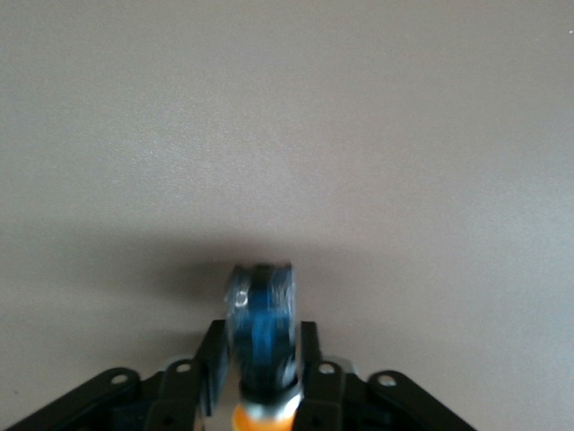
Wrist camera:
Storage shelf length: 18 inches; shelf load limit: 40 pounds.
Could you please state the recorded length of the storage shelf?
The recorded length of the storage shelf is 18 inches.
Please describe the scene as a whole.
Two black gripper jaws extend from the bottom of the image, with a shiny blue and dark object between them that has an orange part at its lower end. Behind them is a plain, smooth grey surface with a soft shadow across it. The object is somewhat blurred, and the rest of the view is largely empty.
So which is further, pixel 537,248 or the spot at pixel 260,311?
pixel 537,248
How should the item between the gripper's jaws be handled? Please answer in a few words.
Grip gently and keep it steady.
Please report the distance between the lens and pixel 264,28. Use meters. Leave out the unit.
0.181
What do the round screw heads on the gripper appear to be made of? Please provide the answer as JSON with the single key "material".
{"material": "metal"}
